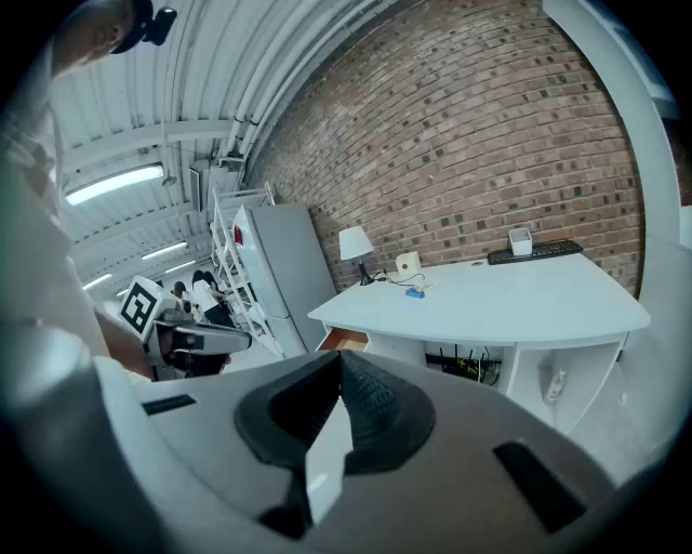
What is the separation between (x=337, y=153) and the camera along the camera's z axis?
1042 mm

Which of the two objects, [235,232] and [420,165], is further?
[235,232]

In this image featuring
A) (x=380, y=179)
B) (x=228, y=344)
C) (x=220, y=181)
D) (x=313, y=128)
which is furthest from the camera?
(x=220, y=181)

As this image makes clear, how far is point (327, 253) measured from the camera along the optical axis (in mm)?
1492

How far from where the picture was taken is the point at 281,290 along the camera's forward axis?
1108 mm

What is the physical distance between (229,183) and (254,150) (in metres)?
0.72

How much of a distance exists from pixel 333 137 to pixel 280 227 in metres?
0.79

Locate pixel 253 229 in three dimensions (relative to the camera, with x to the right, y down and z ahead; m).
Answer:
(-0.616, -0.285, 1.010)

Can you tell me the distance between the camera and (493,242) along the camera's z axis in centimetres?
64.2

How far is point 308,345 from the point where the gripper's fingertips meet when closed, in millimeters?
1231

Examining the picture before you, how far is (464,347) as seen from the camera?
2.650ft

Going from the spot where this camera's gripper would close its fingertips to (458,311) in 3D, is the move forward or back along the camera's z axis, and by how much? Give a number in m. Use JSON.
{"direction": "forward", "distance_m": 0.305}

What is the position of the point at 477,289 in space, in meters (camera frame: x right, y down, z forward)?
(0.458, 0.061, 0.468)

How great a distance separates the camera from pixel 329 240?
4.645ft

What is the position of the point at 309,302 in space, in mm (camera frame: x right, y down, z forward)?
(-271, 242, 1261)

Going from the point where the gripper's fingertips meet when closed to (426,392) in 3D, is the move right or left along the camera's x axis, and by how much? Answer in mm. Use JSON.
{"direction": "right", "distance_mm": 38}

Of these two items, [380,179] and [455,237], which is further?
[380,179]

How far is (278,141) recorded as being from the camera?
1.41 m

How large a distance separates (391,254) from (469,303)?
684mm

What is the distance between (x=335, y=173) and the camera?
1.12 meters

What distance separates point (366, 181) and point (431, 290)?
2.645ft

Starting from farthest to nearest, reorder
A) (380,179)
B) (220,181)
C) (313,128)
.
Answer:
(220,181) > (313,128) > (380,179)

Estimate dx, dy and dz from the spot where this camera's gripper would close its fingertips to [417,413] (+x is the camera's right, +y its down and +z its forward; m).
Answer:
(0.030, -0.008, -0.067)

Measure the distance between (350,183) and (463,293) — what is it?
3.231 feet

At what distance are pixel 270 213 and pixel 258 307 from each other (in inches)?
35.49

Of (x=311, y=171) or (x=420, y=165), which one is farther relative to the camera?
(x=311, y=171)

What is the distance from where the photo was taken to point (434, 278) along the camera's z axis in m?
0.71
